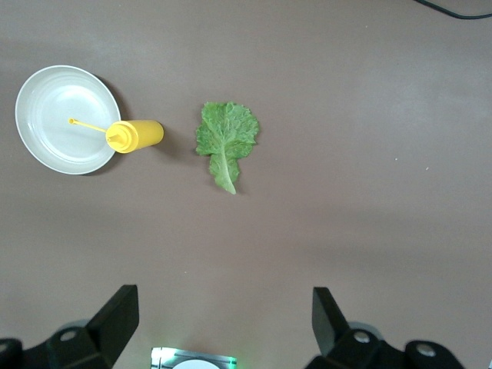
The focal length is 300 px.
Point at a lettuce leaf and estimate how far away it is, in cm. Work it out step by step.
Position in the image: (227, 130)
Opposite edges: (210, 172), (237, 105)
Size in pixels = √((237 - 210)² + (172 - 105)²) = 72 px
Real size ≈ 13.8 cm
Distance = focal length · real size / size in pixels = 300 · 13.8 / 72 = 57.5 cm
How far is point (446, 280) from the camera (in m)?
0.630
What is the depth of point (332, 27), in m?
0.530
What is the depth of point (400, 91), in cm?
55.1
